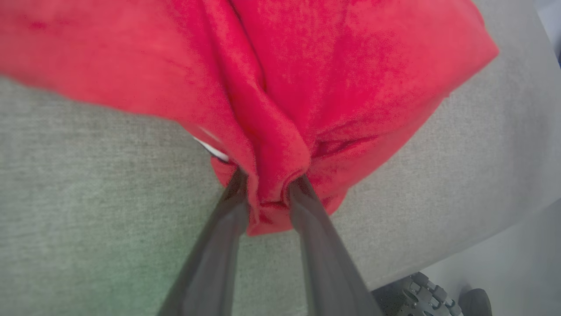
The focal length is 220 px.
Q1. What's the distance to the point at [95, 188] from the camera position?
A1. About 8.4 centimeters

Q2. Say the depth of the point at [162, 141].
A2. About 9.5 centimeters

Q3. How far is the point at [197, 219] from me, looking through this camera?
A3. About 9.5 centimeters

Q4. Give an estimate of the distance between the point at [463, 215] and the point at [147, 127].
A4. About 22.2 centimeters

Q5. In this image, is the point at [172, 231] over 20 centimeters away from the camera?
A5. No

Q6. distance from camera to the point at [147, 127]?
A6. About 9.3 centimeters

